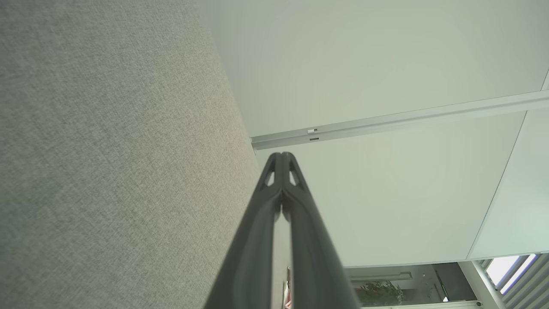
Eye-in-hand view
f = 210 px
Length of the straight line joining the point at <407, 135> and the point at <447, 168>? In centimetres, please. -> 19.7 cm
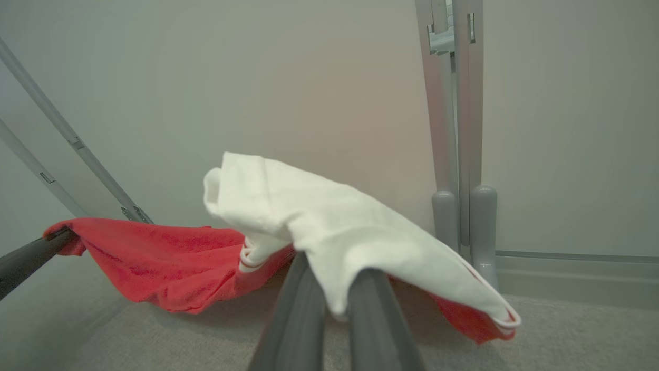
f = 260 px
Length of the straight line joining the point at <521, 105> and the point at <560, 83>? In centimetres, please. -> 3.5 cm
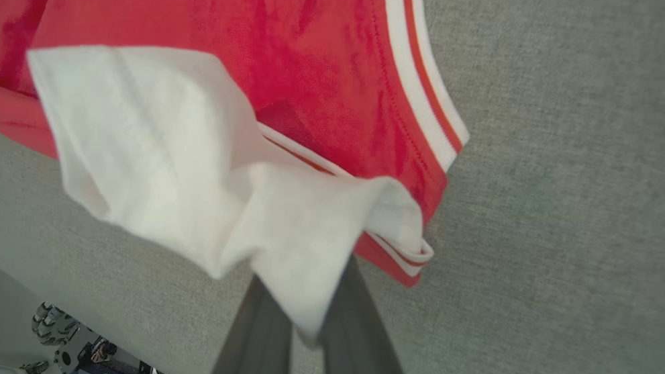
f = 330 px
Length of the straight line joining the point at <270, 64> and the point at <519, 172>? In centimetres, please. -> 11.7 cm
